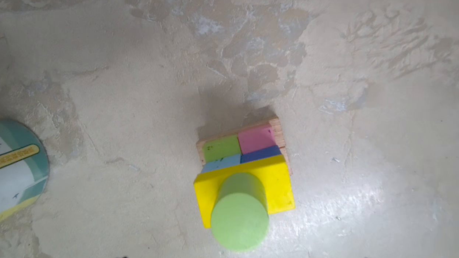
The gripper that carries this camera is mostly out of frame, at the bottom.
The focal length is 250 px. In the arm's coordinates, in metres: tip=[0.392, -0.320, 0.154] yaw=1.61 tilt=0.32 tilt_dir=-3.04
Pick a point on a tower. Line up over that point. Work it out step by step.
Tower: pixel (242, 180)
Going straight down, the gripper lands at: (244, 203)
Offset right in the picture ≈ -0.002 m
Offset up in the picture ≈ 0.005 m
Picture right, in the arm's axes = (cos(yaw), sin(yaw)) = (cos(1.61), sin(1.61)) = (-0.039, 0.999)
Picture up, in the arm's axes = (-sin(yaw), cos(yaw)) = (-0.999, -0.039)
Move = offset right × picture right + offset up × picture up = -0.002 × (-0.039, 0.999) + 0.005 × (-0.999, -0.039) = (-0.005, -0.002) m
Goal = tip + move = (0.392, -0.320) + (-0.005, -0.002) = (0.387, -0.322) m
Distance to move = √((-0.005)² + (-0.002)²) = 0.005 m
Lined up before the move (within 0.02 m)? 0.005 < 0.02, so yes
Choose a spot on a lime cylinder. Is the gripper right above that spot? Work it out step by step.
Lime cylinder: pixel (240, 217)
Going straight down, the gripper lands at: (244, 203)
Offset right in the picture ≈ -0.002 m
Offset up in the picture ≈ -0.007 m
Picture right, in the arm's axes = (cos(yaw), sin(yaw)) = (cos(1.61), sin(1.61)) = (-0.039, 0.999)
Picture up, in the arm's axes = (-sin(yaw), cos(yaw)) = (-0.999, -0.039)
Move = offset right × picture right + offset up × picture up = -0.002 × (-0.039, 0.999) + (-0.007) × (-0.999, -0.039) = (0.007, -0.002) m
Goal = tip + move = (0.392, -0.320) + (0.007, -0.002) = (0.399, -0.322) m
Distance to move = √(0.007² + (-0.002)²) = 0.007 m
Lined up (within 0.02 m)? 0.007 < 0.02, so yes
